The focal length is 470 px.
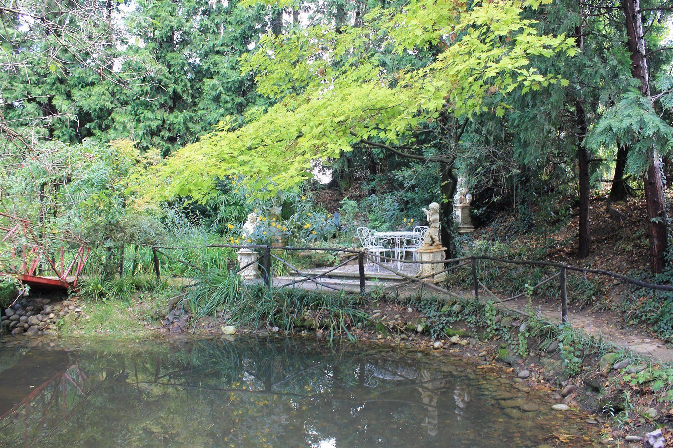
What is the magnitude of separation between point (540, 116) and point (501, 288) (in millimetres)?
2777

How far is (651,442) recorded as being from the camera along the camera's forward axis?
362cm

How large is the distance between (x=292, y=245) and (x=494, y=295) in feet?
13.9

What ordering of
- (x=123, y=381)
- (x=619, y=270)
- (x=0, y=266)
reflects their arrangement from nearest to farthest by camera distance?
(x=0, y=266) → (x=123, y=381) → (x=619, y=270)

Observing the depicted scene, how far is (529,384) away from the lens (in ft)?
17.0

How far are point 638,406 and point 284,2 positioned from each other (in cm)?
682

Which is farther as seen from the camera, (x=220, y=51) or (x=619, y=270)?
(x=220, y=51)

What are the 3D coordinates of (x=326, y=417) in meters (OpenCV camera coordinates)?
(-0.10, 1.95, 4.74)

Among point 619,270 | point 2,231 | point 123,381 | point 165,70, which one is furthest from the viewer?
point 165,70

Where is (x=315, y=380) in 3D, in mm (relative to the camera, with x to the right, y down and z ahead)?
(-252, 1918, 5766)

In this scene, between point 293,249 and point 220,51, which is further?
point 220,51

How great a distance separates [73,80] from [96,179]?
868 centimetres

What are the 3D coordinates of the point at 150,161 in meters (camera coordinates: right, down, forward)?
(-4.59, -1.54, 11.59)

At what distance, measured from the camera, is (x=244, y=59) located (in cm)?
763

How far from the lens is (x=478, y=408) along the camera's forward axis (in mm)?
4723

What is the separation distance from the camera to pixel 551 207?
980cm

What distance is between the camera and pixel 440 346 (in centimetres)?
659

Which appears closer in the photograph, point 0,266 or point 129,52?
point 0,266

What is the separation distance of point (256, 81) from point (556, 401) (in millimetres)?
6282

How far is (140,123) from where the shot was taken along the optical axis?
49.5 feet

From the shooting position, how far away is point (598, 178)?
7504mm

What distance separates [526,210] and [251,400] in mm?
7186

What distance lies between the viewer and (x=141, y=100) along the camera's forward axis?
14969 millimetres
